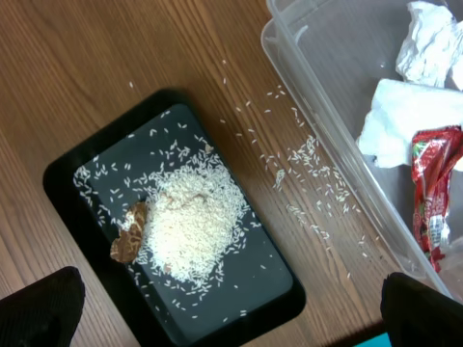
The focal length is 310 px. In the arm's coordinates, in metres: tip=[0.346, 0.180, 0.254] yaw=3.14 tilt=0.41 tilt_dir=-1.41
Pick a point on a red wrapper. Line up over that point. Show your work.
Red wrapper: pixel (442, 145)
Where the gripper would land: (249, 191)
Offset right in the picture ≈ 0.184 m
Offset up in the picture ≈ 0.052 m
Picture right, in the arm's axes = (cos(yaw), sin(yaw)) = (cos(3.14), sin(3.14)) = (-1.000, 0.002)
Picture up, in the arm's axes = (-sin(yaw), cos(yaw)) = (-0.002, -1.000)
Move = offset right × picture right + offset up × picture up = 0.184 × (-1.000, 0.002) + 0.052 × (-0.002, -1.000) = (-0.184, -0.052) m
Target = tip + move = (0.346, 0.180) + (-0.184, -0.052) = (0.162, 0.128) m
Distance to move = √((-0.184)² + (-0.052)²) = 0.191 m
Lined up before the move (within 0.02 m)? 0.191 ≥ 0.02, so no
